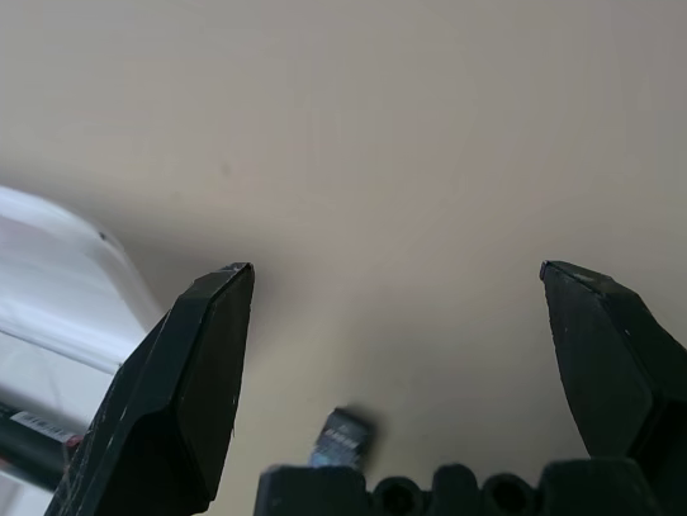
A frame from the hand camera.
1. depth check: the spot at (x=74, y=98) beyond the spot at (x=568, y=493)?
yes
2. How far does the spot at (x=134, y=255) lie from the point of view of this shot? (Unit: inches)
9.1
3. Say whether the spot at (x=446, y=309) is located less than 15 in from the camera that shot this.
yes
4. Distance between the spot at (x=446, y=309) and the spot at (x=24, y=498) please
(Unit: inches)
7.1
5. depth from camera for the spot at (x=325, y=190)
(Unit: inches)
9.0
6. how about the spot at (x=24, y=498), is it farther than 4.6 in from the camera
yes
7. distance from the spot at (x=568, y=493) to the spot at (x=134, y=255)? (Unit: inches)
8.3
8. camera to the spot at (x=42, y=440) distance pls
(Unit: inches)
7.5
